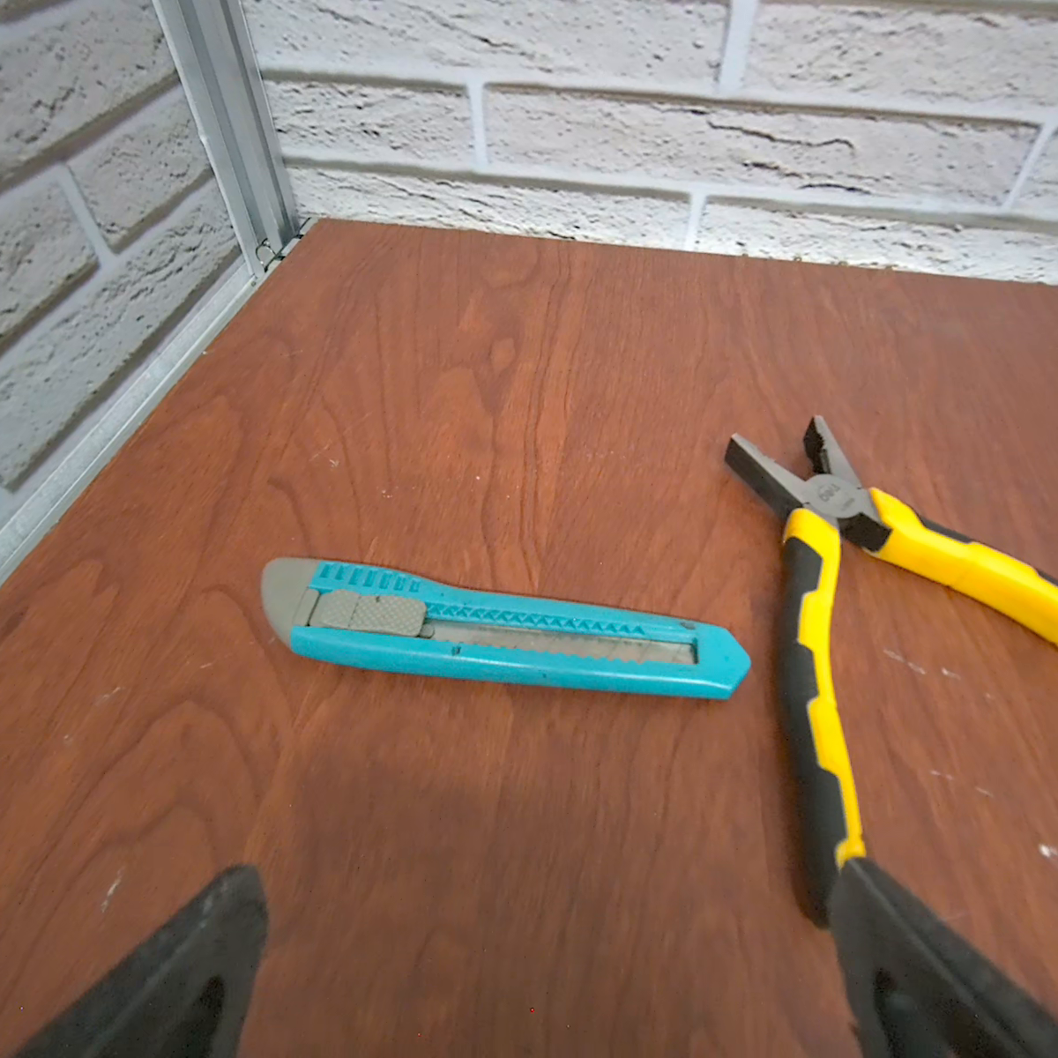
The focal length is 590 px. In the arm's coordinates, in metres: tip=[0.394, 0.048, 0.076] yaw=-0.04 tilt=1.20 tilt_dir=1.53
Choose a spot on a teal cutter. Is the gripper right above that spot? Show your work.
Teal cutter: at (381, 619)
Where the gripper would land: (551, 960)
Error right in the image ~ -0.054 m
Error up in the image ~ 0.083 m
Image right, in the arm's axes = (cos(yaw), sin(yaw)) = (cos(-0.04), sin(-0.04)) = (0.999, -0.040)
Image up, in the arm's axes = (-sin(yaw), cos(yaw)) = (0.040, 0.999)
Move = error right * image right + error up * image up = -0.054 * (0.999, -0.040) + 0.083 * (0.040, 0.999) = (-0.051, 0.085) m
New position = tip + move = (0.394, 0.048) + (-0.051, 0.085) = (0.343, 0.133) m
Length of the move = sqrt((-0.051)**2 + 0.085**2) = 0.099 m
Lined up (within 0.02 m)? 0.099 >= 0.02, so no
